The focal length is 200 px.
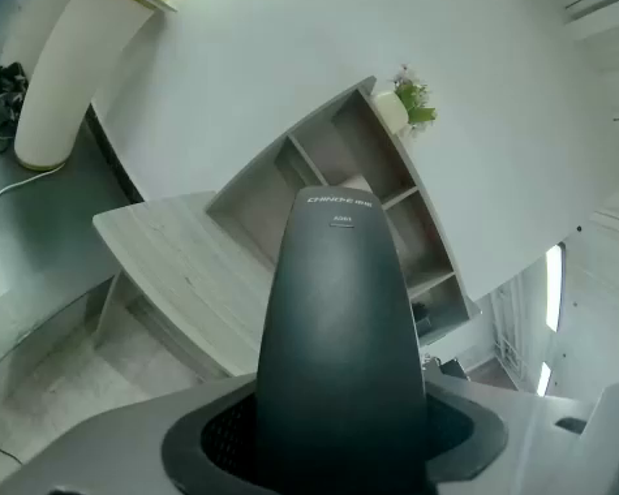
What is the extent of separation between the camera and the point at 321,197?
118 millimetres

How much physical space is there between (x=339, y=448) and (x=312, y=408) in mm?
20

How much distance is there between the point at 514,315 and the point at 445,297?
3.439m

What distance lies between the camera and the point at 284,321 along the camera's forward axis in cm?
8.5

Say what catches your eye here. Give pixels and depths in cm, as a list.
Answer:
- telephone (344, 370): 7.0 cm

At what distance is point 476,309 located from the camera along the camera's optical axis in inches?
23.44

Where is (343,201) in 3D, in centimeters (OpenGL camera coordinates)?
(2.0, 2.8, -11.6)

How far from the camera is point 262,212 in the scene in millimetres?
709

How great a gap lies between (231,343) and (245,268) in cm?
25.2

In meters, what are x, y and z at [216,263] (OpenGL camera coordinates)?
(-0.247, -0.039, -0.510)

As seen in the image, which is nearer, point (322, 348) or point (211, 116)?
point (322, 348)

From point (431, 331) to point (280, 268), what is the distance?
0.833 meters

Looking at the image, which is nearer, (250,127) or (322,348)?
(322,348)

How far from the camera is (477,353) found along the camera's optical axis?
3.173 meters

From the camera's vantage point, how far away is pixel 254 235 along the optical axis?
2.421ft

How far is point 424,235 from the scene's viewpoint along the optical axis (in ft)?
2.127

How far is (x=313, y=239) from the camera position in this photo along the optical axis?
105mm

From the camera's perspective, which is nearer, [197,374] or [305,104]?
[305,104]
